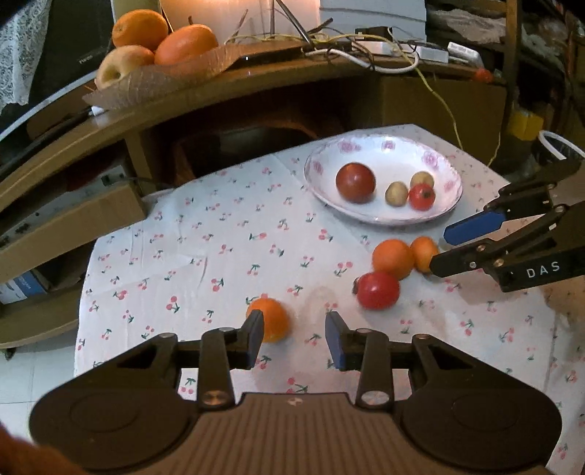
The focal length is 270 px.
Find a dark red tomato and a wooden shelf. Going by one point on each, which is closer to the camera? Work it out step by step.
Dark red tomato: pixel (355, 182), depth: about 26.6 cm
Wooden shelf: pixel (255, 84), depth: about 30.3 cm
Depths: 26.6 < 30.3
Answer: dark red tomato
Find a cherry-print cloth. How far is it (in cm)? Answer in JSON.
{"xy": [205, 255], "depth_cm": 26.4}
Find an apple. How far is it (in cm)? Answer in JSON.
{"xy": [188, 46], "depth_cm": 23.2}
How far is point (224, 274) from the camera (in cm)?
24.5
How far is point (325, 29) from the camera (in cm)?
54.2
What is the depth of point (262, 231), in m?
0.28
